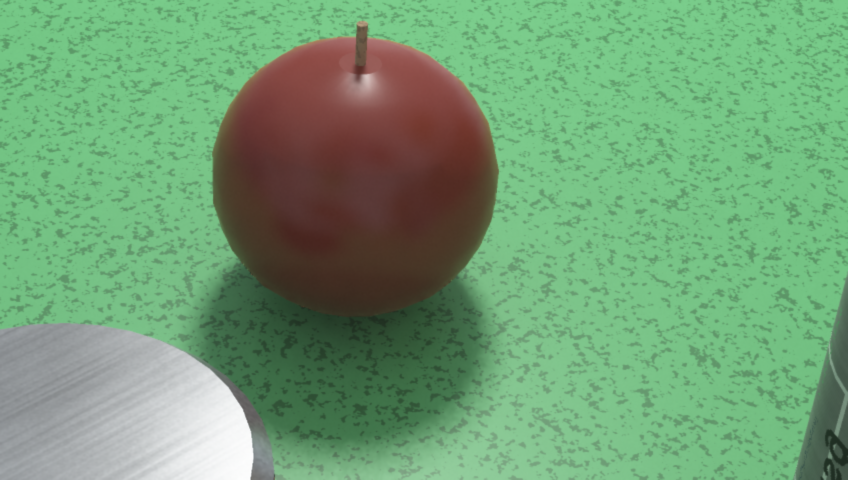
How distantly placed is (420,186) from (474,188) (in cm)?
1.6

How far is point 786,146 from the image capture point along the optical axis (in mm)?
491

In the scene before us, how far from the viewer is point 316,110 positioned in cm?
38.5

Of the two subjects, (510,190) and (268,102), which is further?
(510,190)

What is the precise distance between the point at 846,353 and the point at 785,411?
0.107m

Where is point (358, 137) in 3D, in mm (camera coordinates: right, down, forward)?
(-14, -22, 382)

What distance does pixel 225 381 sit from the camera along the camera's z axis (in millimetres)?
350

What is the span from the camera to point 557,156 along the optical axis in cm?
48.0

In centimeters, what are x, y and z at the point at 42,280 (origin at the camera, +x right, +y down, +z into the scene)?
(-9.1, 1.0, 42.5)

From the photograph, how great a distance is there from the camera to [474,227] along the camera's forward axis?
400mm

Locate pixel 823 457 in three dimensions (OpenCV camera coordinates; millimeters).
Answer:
(70, 38, 311)

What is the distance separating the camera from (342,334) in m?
0.415

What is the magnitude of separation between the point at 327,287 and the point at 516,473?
0.192ft

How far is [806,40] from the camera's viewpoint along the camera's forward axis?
0.539 meters

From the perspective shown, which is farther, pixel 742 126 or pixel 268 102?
pixel 742 126

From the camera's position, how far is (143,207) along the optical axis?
450 millimetres

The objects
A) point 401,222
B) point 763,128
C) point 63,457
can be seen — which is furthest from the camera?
point 763,128

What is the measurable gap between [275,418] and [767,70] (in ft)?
0.685

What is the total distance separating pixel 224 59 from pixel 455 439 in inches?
6.55

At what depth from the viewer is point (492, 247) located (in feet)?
1.463

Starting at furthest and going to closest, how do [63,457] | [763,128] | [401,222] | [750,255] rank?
[763,128], [750,255], [401,222], [63,457]

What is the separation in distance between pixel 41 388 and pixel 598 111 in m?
0.210

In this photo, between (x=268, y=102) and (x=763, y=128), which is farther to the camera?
(x=763, y=128)
